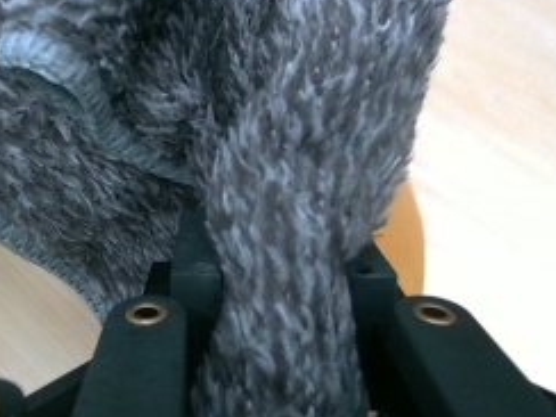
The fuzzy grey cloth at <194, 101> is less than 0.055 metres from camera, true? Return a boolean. False
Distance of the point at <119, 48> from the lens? 0.08 metres.
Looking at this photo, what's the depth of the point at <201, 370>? 0.07 metres.
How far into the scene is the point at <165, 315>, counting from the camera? 0.07 metres.
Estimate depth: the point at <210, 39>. 0.09 metres.
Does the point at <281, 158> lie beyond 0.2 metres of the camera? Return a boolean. False
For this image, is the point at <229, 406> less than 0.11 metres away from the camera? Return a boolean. True
